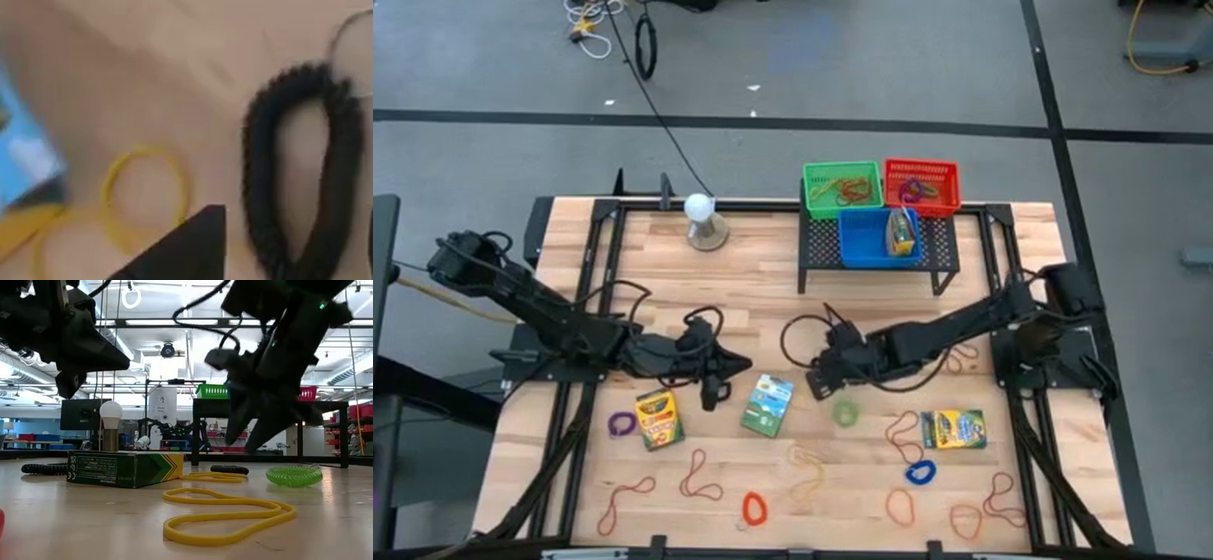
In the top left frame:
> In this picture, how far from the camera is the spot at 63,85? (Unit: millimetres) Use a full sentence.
From where the picture was taken, the spot at 63,85 is about 176 mm away.
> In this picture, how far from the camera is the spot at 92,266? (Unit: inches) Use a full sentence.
The spot at 92,266 is at a depth of 6.6 in.
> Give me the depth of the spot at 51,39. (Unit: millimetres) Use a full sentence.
Seen from the camera, the spot at 51,39 lies at a depth of 178 mm.
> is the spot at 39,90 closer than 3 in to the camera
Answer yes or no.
No.
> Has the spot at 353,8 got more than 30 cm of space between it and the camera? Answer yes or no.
No.
